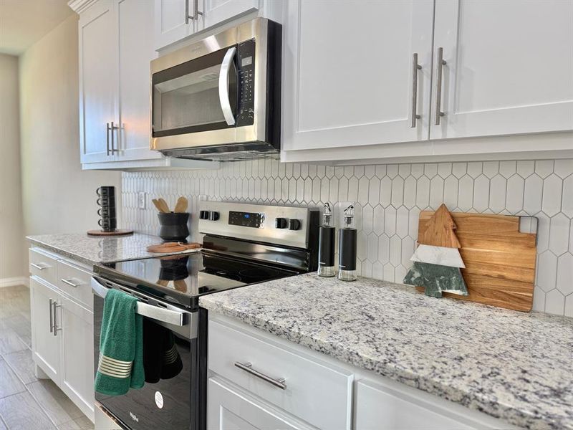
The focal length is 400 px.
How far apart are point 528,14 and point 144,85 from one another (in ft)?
5.91

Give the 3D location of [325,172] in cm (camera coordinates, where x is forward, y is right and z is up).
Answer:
(168, 16, 18)

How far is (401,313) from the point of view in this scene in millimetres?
1095

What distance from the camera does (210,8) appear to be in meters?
1.59

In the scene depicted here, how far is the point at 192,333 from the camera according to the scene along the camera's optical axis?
1223 mm

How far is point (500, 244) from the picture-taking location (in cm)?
119

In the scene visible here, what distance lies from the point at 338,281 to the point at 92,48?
2.20 metres

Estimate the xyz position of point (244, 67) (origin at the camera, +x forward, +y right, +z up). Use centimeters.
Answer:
(145, -15, 53)

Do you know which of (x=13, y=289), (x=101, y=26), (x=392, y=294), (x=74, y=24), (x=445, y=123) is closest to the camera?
(x=445, y=123)

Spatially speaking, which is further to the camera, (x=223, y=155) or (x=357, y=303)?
(x=223, y=155)

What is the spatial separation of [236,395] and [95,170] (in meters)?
2.81

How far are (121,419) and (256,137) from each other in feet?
4.10

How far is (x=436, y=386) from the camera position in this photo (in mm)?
712

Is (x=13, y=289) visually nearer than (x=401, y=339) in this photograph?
No

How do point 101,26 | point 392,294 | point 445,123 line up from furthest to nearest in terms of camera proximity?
point 101,26, point 392,294, point 445,123

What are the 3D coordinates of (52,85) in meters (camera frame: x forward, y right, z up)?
(3.93, -2.29, 1.27)

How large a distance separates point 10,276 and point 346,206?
4.85 meters

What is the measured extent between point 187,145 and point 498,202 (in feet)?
3.98

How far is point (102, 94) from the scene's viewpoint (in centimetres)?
246

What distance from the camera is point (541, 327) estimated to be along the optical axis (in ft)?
3.34

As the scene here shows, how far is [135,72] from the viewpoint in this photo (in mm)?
2170

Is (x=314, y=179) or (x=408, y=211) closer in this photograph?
(x=408, y=211)

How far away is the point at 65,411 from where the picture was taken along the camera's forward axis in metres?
2.24
